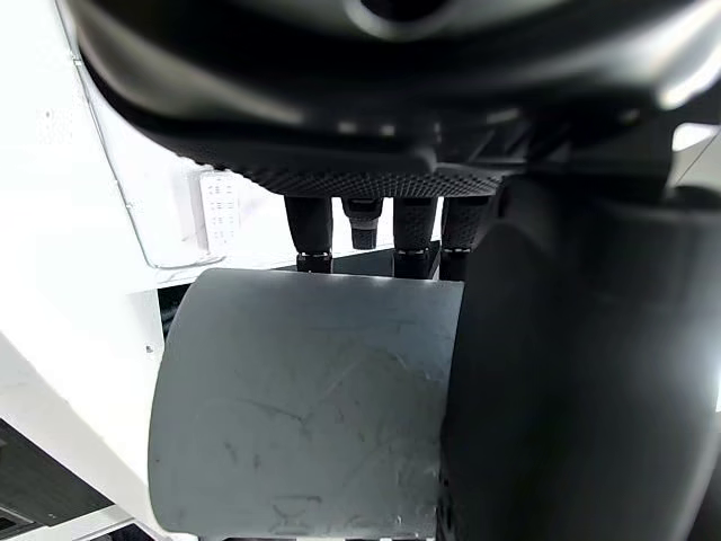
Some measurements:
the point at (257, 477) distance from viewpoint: 2.9 inches
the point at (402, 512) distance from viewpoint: 2.8 inches
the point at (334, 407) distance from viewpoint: 3.0 inches
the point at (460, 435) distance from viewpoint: 2.5 inches
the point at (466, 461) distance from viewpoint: 2.4 inches
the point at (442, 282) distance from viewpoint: 3.6 inches
